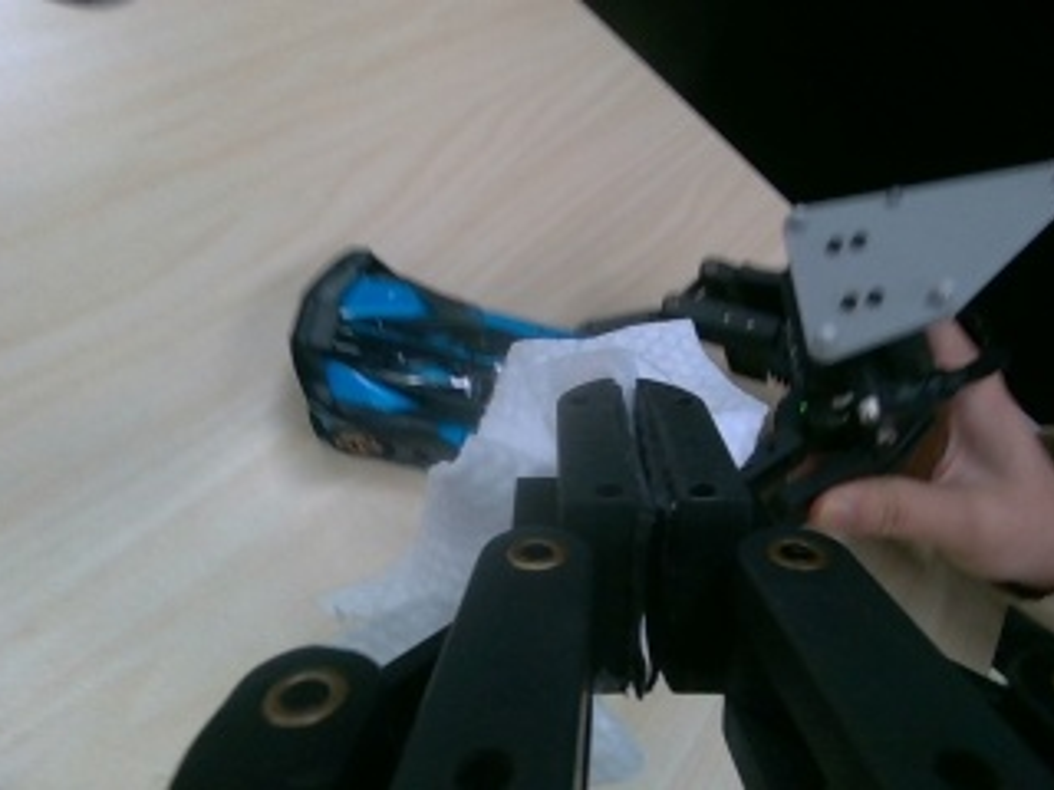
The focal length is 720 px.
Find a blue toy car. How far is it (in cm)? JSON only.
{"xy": [400, 350], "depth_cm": 25.2}
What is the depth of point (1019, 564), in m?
0.259
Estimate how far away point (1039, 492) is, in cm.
25.5
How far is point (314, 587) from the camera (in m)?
0.233
